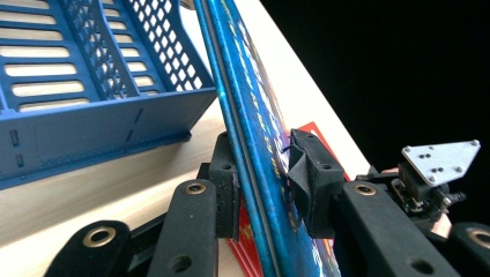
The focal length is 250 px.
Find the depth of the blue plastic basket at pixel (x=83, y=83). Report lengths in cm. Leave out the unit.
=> 27.4
